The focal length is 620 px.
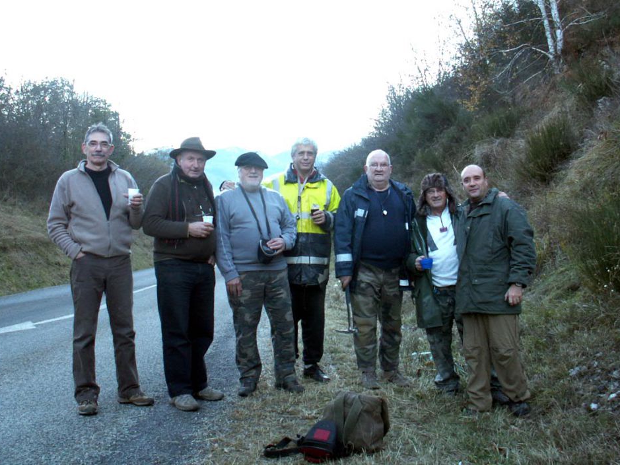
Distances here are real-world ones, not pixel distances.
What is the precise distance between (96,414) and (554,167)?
26.8ft

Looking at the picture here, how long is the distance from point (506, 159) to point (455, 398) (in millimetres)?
7927

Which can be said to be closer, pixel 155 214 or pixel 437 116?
pixel 155 214

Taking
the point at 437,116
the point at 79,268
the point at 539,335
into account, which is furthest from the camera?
the point at 437,116

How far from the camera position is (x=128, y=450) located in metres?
4.00

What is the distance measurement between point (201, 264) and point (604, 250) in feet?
12.1

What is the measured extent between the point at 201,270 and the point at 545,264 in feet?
15.6

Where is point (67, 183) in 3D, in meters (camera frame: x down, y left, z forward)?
(-0.40, 1.98, 5.02)

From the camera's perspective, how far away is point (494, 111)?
1482 cm

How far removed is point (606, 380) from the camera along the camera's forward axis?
180 inches

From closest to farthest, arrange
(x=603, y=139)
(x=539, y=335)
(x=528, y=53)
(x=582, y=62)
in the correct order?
(x=539, y=335) → (x=603, y=139) → (x=582, y=62) → (x=528, y=53)

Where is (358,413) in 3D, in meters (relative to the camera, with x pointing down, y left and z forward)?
(1.18, -0.32, 4.02)

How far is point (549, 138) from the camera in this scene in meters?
10.3

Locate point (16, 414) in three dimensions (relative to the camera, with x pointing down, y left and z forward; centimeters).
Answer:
(141, 228, 479)

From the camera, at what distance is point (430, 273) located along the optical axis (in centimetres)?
540

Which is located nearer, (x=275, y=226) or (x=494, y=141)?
(x=275, y=226)

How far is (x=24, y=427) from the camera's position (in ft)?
14.6

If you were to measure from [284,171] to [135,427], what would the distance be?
9.05ft

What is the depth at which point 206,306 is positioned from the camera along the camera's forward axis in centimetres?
531

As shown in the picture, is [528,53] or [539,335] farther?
[528,53]

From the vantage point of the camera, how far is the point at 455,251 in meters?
5.30

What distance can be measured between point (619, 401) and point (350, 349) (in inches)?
138

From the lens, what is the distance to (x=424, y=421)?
4.65m
